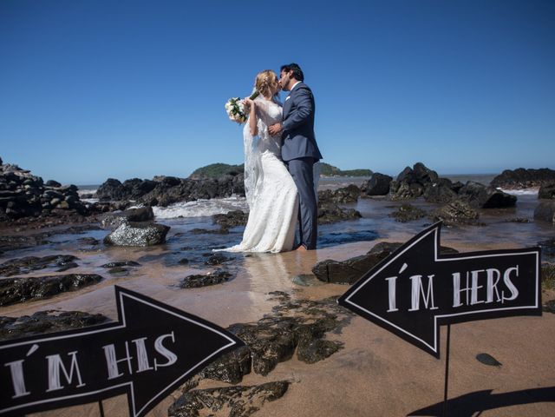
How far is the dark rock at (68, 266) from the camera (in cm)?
541.8
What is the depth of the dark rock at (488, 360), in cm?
216.2
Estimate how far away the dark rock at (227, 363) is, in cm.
210.9
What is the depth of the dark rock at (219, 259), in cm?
526.2
